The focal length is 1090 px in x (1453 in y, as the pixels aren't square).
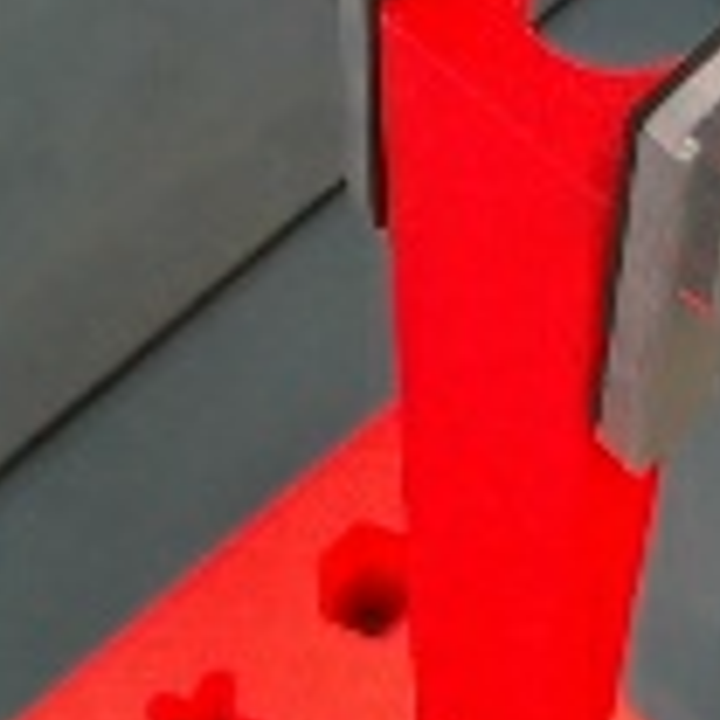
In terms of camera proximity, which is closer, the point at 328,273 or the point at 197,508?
the point at 197,508

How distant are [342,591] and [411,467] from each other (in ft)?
0.74

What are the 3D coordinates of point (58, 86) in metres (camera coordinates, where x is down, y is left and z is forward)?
(-0.083, 0.123, 0.467)

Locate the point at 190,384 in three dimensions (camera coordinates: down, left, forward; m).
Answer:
(0.009, 0.073, 0.480)

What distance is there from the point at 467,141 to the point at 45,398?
0.36m

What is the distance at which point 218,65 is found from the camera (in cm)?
49.8

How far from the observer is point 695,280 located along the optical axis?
108mm

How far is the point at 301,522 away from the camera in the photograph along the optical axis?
386 millimetres

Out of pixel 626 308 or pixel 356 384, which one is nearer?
pixel 626 308

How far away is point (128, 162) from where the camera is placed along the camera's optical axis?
0.48 metres

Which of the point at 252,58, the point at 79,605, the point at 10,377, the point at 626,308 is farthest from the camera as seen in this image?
the point at 252,58

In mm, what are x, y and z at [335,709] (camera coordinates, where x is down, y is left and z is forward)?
(86, 8, 351)

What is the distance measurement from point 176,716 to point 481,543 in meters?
0.21

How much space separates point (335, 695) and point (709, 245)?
0.878ft

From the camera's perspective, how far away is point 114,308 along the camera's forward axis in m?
0.48

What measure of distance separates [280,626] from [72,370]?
0.15 m

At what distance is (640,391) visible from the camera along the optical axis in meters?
0.12

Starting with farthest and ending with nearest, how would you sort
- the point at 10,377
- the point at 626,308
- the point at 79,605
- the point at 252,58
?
the point at 252,58 → the point at 10,377 → the point at 79,605 → the point at 626,308

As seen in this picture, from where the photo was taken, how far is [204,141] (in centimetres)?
49.6

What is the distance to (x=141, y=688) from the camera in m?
0.36

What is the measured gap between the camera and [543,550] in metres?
0.16

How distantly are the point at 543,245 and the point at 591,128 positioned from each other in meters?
0.01

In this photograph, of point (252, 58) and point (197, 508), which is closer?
point (197, 508)
